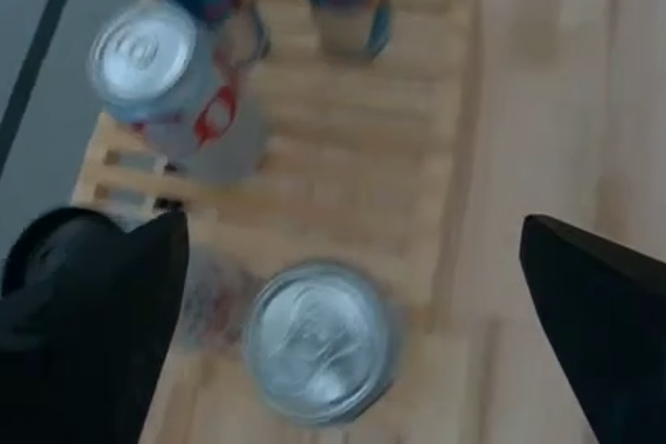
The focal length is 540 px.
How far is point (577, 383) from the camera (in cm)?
9.1
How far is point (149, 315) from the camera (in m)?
0.09
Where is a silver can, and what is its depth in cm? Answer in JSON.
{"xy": [322, 342], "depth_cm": 19.8}
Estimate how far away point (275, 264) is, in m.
0.33
